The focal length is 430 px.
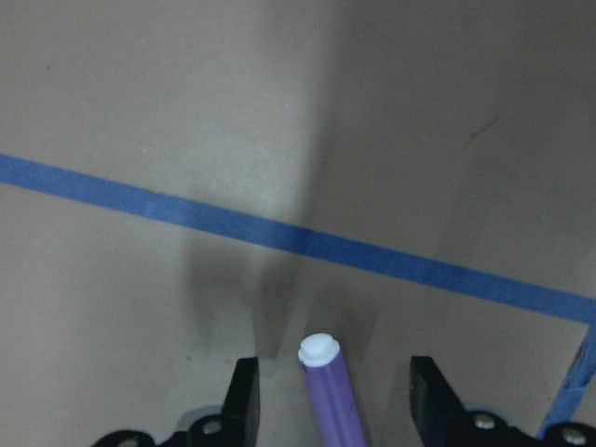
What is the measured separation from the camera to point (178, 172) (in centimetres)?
14.7

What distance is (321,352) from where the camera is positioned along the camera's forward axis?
154 millimetres

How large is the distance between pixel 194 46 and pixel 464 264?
0.118 meters

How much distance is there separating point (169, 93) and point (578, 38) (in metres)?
0.130

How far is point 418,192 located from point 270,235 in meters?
0.053

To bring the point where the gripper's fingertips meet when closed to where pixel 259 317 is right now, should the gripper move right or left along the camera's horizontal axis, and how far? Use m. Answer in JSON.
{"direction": "left", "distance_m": 0.028}

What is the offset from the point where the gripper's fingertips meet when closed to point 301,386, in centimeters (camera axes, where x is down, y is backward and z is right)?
(0.6, -1.0, -1.2)

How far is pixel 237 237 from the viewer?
0.502ft

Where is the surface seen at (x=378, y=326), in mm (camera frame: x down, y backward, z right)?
(38, -162, 29)

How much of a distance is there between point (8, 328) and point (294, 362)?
4.33 inches

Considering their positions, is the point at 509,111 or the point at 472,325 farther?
the point at 472,325

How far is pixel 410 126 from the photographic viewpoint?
0.142 m

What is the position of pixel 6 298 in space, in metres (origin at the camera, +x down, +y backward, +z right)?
(0.027, -0.161, -0.110)

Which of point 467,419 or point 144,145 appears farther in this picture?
point 144,145

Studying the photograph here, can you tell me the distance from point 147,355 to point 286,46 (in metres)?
0.124

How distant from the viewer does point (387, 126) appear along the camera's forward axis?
0.142 metres

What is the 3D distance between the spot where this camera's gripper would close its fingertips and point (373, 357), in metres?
0.018

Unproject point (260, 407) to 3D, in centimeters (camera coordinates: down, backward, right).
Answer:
(7.3, -17.2, -1.6)

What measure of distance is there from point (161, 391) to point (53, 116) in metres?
0.109

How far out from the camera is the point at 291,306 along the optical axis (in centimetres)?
16.0

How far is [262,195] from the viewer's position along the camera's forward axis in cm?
14.9

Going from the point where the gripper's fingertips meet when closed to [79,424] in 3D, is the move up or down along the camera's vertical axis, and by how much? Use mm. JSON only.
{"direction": "down", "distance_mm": 24}

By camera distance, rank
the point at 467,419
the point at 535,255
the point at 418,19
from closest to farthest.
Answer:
the point at 467,419
the point at 418,19
the point at 535,255

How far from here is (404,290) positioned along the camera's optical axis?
0.158m

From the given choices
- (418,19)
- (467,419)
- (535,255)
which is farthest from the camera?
(535,255)

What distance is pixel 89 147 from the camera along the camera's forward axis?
145mm

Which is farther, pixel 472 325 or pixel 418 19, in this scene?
pixel 472 325
